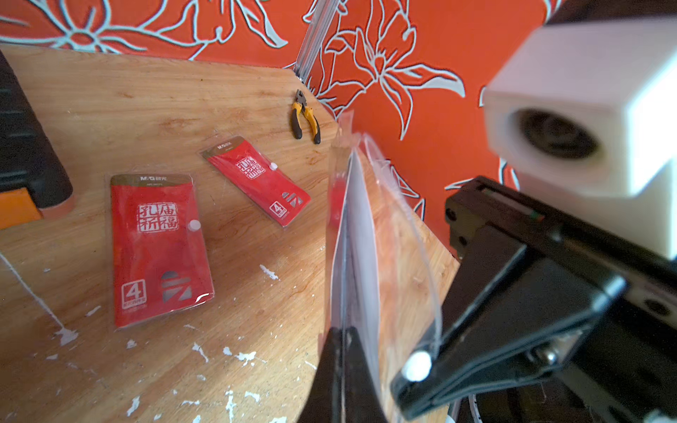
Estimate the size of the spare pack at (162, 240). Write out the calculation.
True span ≈ 16.0 cm
Edge pixels: (160, 174), (165, 313)
Span in pixels = √((165 - 160)² + (313 - 174)²) = 139 px
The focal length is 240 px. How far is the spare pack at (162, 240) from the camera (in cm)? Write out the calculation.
Depth = focal length × true span / span in pixels = 240 × 16.0 / 139 = 27.6 cm
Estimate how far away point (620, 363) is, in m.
0.095
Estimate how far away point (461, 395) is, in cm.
9.9
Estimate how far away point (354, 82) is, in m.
0.643
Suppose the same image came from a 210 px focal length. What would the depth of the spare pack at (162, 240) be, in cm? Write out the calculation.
Depth = focal length × true span / span in pixels = 210 × 16.0 / 139 = 24.2 cm
